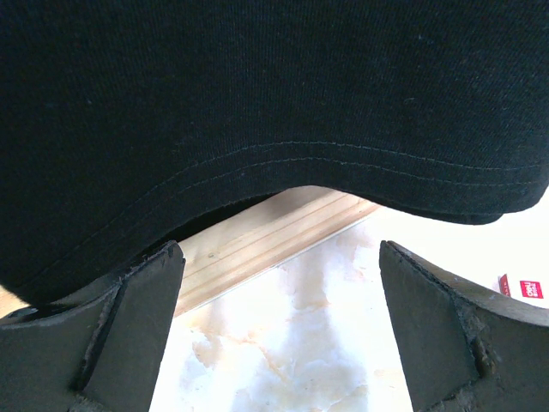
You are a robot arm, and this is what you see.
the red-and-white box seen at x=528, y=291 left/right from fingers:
Right 141 millimeters.
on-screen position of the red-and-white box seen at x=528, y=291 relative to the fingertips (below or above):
Below.
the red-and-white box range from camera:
189 millimeters.
